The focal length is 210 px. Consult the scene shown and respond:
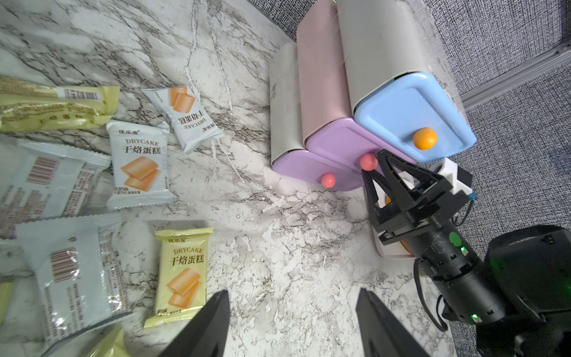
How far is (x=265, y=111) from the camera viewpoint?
362mm

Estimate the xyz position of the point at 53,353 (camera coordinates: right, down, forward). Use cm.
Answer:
(-16.2, 11.4, 14.5)

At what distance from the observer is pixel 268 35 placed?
435 millimetres

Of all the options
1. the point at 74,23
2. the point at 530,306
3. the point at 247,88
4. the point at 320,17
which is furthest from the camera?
the point at 247,88

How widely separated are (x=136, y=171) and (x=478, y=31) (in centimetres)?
80.6

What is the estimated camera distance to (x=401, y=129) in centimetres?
23.5

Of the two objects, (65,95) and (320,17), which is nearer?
(65,95)

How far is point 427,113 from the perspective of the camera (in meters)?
0.211

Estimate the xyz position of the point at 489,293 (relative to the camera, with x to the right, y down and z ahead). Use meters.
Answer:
(0.204, 0.108, 0.196)

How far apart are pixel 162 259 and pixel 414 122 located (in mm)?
286

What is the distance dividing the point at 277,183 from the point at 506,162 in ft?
2.349

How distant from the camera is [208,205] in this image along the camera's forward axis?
0.246 meters

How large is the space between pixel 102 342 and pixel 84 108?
6.95 inches

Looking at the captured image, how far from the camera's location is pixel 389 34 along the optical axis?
195 millimetres

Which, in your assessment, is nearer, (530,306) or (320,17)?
(530,306)

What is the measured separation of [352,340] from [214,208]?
0.288 metres

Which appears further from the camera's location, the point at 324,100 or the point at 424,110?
the point at 324,100

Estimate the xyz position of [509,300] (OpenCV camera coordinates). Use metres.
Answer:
(0.218, 0.111, 0.190)

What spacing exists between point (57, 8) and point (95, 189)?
7.16 inches

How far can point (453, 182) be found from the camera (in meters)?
0.262

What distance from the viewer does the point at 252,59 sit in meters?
0.383

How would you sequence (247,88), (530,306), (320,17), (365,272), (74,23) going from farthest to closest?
(365,272), (247,88), (320,17), (74,23), (530,306)

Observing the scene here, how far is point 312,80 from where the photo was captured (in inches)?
10.62
